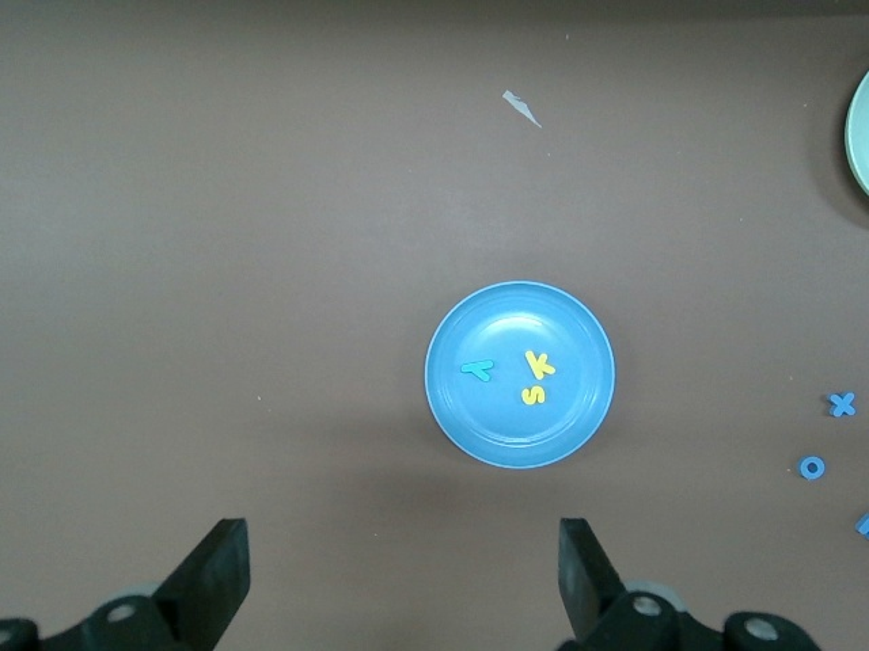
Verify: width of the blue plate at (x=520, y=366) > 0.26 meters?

No

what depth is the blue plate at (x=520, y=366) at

56.7 centimeters

